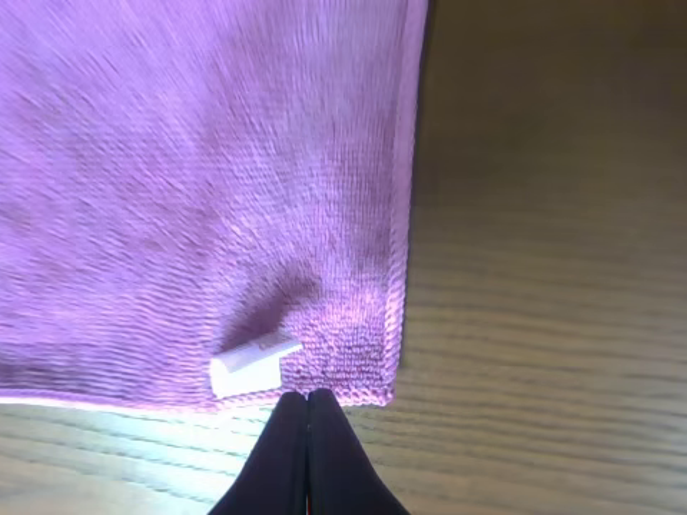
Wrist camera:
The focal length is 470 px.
point-to-point distance the spot at (145, 128)–the spot at (65, 325) (mm) ... 65
distance the spot at (10, 288) to the spot at (610, 256) (mm) ... 173
real distance the spot at (289, 417) to the spot at (361, 79) (mm) ... 83
the spot at (361, 79) camera range (mm) ... 117
farther from camera (the spot at (289, 417) vs the spot at (65, 325)) ... spot at (65, 325)
nearer item, the spot at (610, 256) vs the spot at (79, 471) ... spot at (610, 256)
the spot at (145, 128) distance from lens (mm) ... 120
